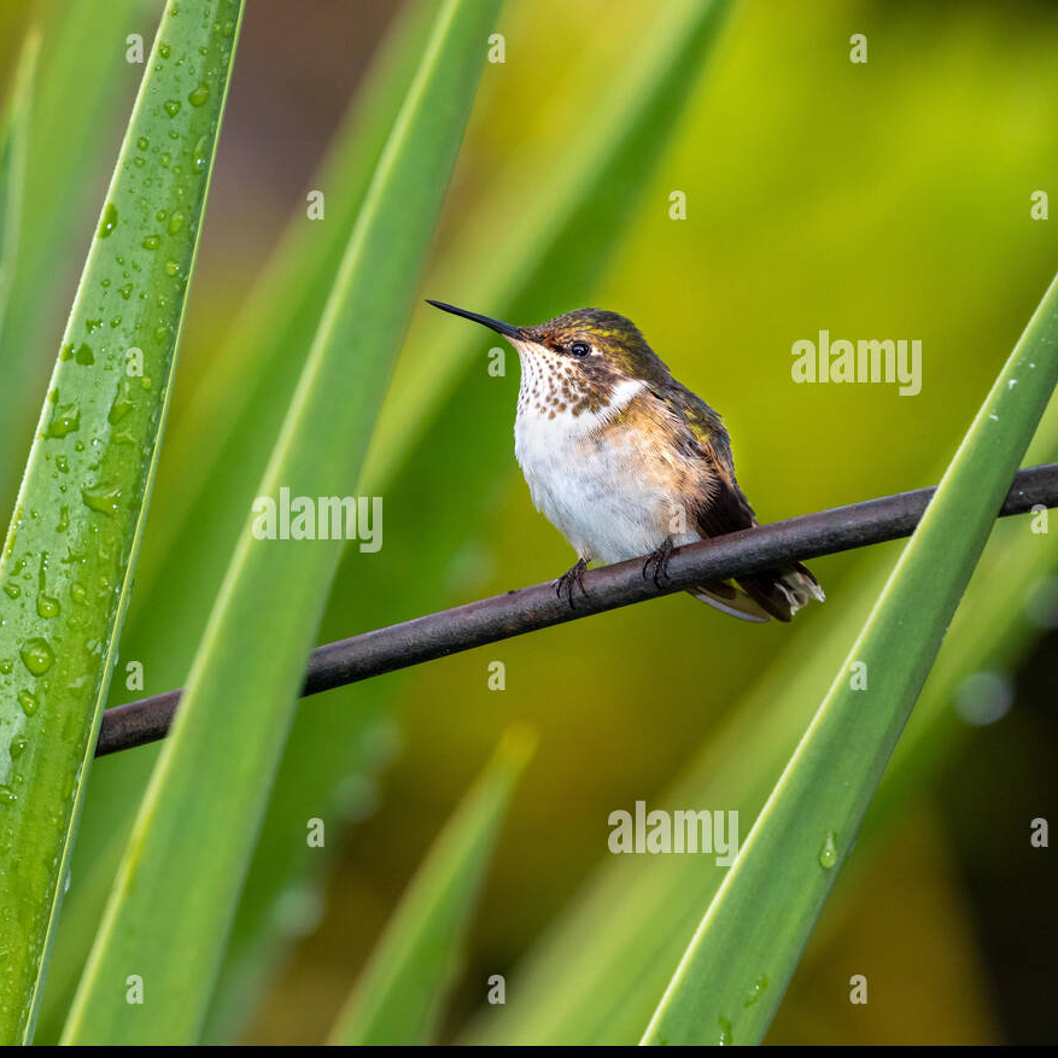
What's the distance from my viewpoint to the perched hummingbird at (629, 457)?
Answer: 20.8 centimeters
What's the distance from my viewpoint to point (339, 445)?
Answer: 14.1 centimeters
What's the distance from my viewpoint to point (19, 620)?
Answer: 13.2 centimeters
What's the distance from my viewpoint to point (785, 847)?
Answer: 13.2 centimeters
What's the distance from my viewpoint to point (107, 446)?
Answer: 13.4 centimeters
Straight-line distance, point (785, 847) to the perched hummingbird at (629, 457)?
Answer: 8.5 centimeters
